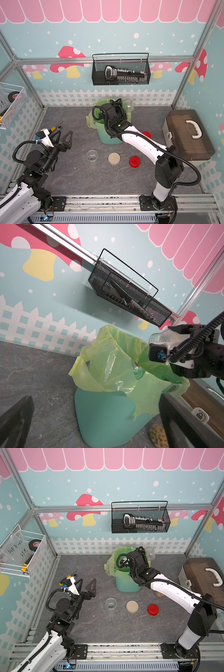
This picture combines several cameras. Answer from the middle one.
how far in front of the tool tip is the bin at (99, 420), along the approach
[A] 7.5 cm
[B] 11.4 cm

B

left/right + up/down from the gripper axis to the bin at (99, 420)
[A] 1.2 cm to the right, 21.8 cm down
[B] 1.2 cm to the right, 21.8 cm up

A

